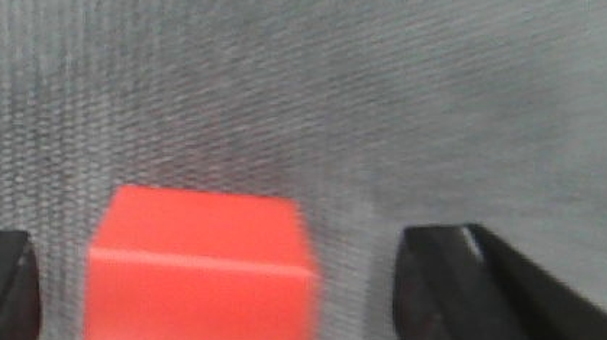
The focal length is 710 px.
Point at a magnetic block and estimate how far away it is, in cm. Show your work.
Position in the image: (203, 278)
Edge pixels: (84, 317), (312, 332)
Size in the image = √((312 − 84)² + (332 − 317)²) = 228 px
True size ≈ 3.2 cm
Depth = focal length × true size ÷ size in the image = 710 × 3.2 ÷ 228 = 10.0 cm
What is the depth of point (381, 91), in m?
0.129
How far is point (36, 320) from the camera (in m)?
0.114
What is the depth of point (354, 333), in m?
0.136
